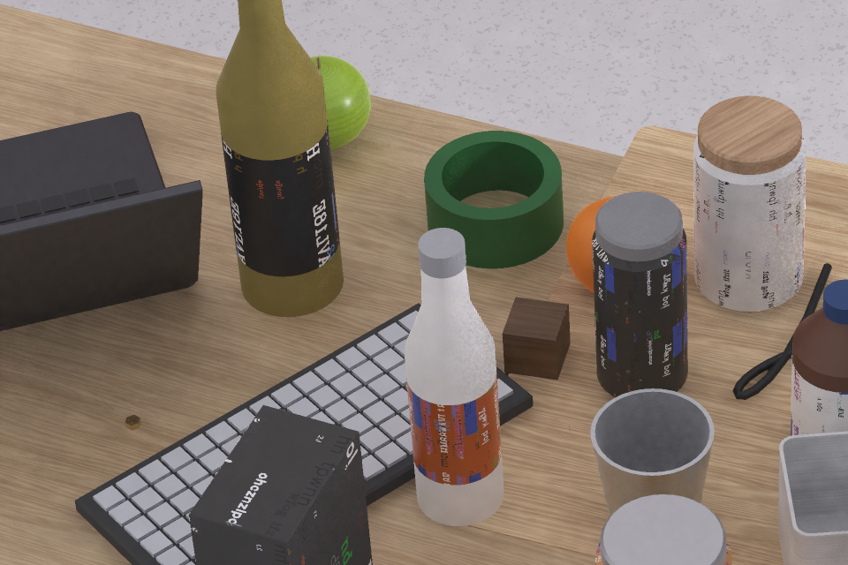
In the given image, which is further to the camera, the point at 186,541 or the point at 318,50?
the point at 318,50

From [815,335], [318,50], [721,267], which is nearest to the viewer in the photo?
[815,335]

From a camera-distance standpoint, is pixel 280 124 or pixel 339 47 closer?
pixel 280 124

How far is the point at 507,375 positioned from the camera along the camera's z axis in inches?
93.75

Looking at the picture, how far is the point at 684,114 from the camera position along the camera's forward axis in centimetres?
358.8

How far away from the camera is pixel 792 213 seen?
237.8cm

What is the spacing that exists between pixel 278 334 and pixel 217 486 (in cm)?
35.0

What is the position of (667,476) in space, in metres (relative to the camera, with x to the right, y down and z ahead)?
(0.159, 0.126, 2.197)

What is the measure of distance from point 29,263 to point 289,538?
0.38 m

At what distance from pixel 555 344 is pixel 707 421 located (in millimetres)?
176

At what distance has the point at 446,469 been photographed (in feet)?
7.40

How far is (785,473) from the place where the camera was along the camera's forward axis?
220.1cm

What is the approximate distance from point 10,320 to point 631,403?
486mm

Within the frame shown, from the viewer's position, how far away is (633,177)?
2.55 m

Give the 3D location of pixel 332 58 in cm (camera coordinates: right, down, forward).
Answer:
(-7.0, -17.1, 257.9)

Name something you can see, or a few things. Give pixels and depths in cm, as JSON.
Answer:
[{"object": "cup", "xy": [652, 446], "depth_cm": 227.9}, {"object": "jar", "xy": [640, 294], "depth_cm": 229.2}]

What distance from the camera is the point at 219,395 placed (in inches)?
94.64

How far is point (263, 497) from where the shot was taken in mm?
2101
